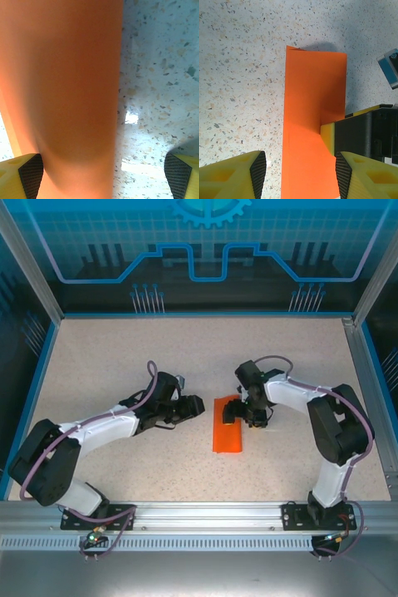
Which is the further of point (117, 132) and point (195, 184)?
point (117, 132)

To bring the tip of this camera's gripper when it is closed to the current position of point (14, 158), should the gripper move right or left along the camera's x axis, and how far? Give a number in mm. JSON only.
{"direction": "left", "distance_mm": 46}

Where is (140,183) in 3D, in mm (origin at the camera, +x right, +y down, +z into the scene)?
(27, 55, 105)

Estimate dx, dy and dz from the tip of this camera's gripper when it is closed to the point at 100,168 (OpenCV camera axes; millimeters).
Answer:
(-2, 7, 7)

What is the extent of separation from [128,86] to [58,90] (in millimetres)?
34

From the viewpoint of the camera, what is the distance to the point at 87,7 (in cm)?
6.3

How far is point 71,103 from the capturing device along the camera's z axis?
80 mm

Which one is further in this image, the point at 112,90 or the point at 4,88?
the point at 4,88

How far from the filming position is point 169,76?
71 millimetres

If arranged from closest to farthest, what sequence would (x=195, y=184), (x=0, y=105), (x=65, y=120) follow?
(x=195, y=184) → (x=65, y=120) → (x=0, y=105)

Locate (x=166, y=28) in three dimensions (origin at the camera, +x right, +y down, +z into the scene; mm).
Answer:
(26, -28, 64)

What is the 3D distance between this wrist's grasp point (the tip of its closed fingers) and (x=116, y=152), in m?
0.011

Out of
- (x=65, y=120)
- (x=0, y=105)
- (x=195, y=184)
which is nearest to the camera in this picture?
(x=195, y=184)

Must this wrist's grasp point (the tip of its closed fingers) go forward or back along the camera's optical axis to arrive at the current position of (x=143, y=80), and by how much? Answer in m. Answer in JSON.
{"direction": "back", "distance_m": 0.017}

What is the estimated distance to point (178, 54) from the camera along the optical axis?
0.217 feet

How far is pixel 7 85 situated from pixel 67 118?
4.5 cm

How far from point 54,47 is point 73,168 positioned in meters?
0.069

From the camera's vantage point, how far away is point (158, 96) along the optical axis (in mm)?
76

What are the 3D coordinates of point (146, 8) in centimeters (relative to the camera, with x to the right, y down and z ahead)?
(1.9, -3.5, 6.3)

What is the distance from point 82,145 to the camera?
9.0 cm

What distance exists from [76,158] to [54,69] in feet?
0.170

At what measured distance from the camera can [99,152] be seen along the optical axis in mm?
94

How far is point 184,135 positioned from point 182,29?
51mm

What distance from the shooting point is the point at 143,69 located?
0.073m

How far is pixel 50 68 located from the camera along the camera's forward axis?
7.6cm

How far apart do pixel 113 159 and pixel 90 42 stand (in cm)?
7.2
